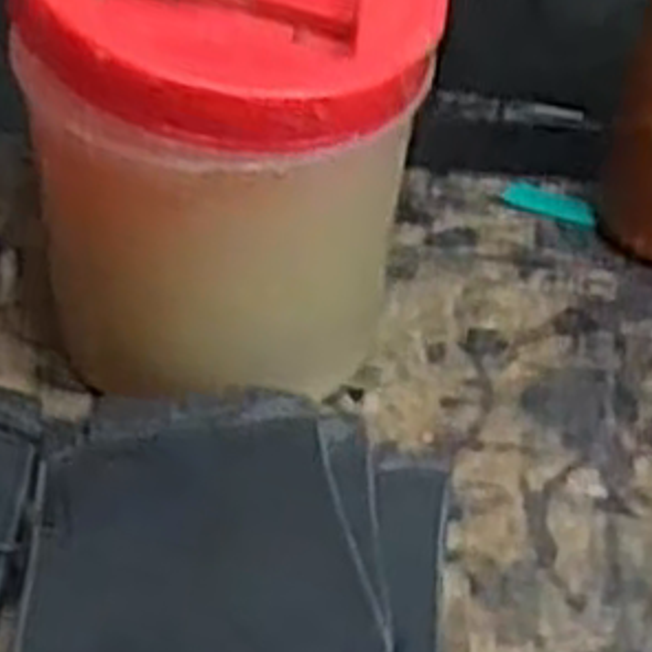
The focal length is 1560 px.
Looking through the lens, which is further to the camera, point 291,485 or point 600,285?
point 600,285

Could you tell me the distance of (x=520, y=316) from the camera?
55.9 cm

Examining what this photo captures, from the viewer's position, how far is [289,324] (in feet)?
1.60

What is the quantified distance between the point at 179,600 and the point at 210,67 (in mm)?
145

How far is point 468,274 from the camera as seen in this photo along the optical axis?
574 mm

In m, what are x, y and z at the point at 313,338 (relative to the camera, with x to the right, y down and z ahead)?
(-0.004, 0.004, 0.496)

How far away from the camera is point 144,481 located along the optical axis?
16.57 inches

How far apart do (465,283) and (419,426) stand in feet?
0.25

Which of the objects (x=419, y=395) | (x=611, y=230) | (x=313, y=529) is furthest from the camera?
(x=611, y=230)

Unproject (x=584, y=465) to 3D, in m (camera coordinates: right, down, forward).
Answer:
(0.085, 0.046, 0.509)

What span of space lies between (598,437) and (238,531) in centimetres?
16.7

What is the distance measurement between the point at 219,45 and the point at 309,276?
78 millimetres

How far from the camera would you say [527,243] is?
23.29 inches

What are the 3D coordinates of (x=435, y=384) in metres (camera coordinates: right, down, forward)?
(0.037, 0.020, 0.532)

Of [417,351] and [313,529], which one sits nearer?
[313,529]

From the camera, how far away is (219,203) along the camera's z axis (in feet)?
1.45

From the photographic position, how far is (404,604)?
42.9 centimetres

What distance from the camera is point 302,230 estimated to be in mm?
461

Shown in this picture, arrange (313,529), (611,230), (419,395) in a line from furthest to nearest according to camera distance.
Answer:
(611,230), (419,395), (313,529)

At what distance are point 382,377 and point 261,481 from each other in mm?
113

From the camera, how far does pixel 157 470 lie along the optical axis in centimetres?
43.0

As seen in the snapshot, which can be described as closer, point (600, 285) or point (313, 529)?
point (313, 529)

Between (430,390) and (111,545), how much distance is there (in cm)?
17.6
